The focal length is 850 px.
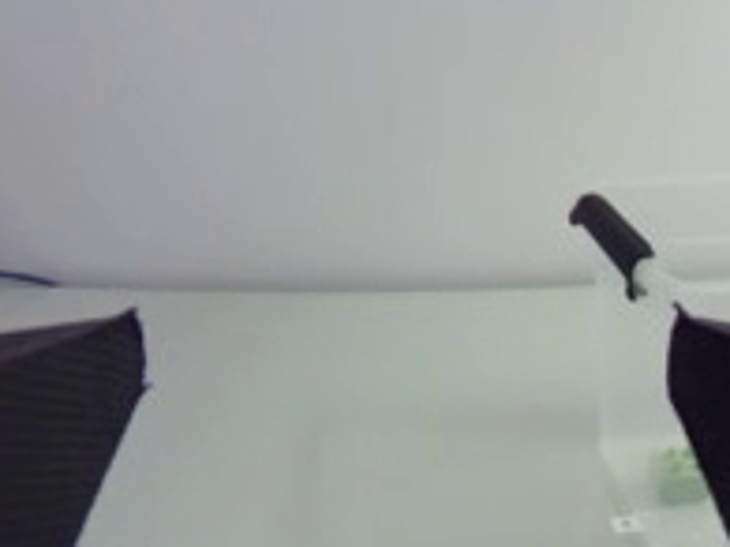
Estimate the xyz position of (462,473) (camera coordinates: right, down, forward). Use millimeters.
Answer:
(62, 132, 541)

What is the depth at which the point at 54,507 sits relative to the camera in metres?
0.09

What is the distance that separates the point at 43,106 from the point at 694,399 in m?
0.79

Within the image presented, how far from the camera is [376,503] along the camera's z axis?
514 millimetres

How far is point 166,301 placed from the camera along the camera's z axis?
80.9 cm

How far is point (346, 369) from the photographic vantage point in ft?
2.23

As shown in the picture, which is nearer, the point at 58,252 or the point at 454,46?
the point at 454,46

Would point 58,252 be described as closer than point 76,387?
No

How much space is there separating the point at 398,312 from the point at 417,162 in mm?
142

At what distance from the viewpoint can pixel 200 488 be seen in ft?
1.74

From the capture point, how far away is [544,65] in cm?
75.9

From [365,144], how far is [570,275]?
0.24 meters

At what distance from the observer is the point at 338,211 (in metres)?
0.81

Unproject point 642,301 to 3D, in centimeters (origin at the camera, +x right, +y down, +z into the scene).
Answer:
(13.1, 1.6, 39.0)

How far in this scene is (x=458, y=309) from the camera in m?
0.78

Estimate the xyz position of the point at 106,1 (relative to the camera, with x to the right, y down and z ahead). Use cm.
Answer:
(-24.5, -24.6, 73.9)

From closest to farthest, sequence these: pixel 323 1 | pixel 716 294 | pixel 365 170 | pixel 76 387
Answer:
pixel 76 387
pixel 716 294
pixel 323 1
pixel 365 170

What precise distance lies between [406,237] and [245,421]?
28.7 centimetres

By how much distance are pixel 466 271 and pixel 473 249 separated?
24 millimetres

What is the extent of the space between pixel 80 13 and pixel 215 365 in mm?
353

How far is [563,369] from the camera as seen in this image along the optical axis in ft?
2.20

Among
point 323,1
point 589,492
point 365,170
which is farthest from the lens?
point 365,170

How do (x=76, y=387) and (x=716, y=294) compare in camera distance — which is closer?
(x=76, y=387)
